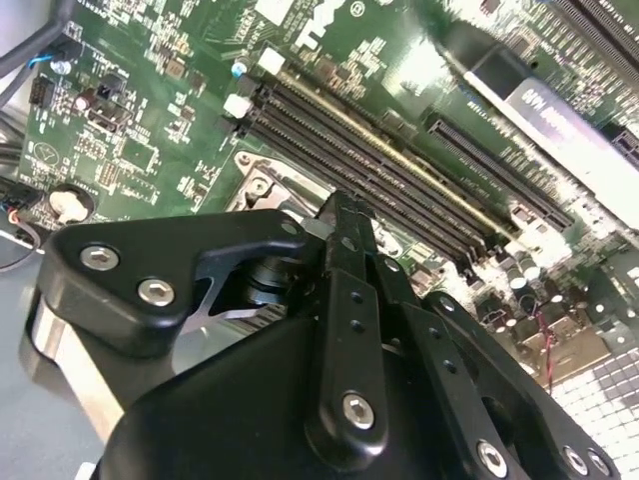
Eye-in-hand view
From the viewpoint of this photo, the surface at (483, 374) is 10 cm away.
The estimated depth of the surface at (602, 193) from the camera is 11 cm.
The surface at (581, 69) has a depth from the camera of 16 cm.
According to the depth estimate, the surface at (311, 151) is 19 cm from the camera.
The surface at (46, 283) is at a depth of 7 cm.
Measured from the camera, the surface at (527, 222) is 20 cm away.
